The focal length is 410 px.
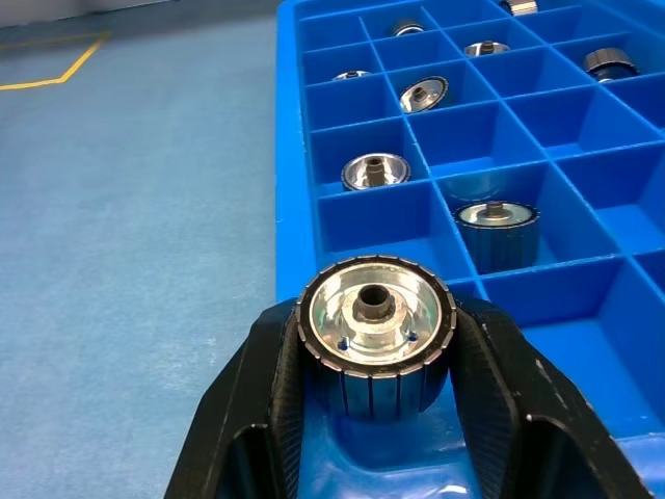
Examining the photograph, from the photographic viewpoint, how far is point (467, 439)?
0.272ft

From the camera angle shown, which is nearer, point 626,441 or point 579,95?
point 626,441

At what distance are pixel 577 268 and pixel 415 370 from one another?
8.3cm

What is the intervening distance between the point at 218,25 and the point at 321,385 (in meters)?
0.48

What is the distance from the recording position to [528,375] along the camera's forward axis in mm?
68

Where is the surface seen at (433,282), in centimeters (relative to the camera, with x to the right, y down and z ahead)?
(2.4, 0.7, 9.9)

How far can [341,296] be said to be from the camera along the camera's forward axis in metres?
0.10

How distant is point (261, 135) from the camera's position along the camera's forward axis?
285 millimetres

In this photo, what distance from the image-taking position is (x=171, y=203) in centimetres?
24.9

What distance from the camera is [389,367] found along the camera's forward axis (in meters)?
0.09

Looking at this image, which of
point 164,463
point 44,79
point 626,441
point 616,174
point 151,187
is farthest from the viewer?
point 44,79

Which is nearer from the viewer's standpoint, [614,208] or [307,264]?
[307,264]

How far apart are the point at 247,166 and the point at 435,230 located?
0.457 feet

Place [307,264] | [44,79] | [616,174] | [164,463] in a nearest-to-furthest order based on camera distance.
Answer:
[307,264], [164,463], [616,174], [44,79]

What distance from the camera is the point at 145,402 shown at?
16.0 cm

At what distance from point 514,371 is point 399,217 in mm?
118

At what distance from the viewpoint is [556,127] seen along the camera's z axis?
218 mm

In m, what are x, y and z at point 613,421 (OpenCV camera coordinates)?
(0.090, 0.054, 0.129)

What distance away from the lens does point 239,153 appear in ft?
0.90

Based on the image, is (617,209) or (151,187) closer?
(617,209)

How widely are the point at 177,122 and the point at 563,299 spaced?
29.1cm

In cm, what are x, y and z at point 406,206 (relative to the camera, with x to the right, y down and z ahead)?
(3.2, -2.0, 17.8)

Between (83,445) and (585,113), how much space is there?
0.28 m
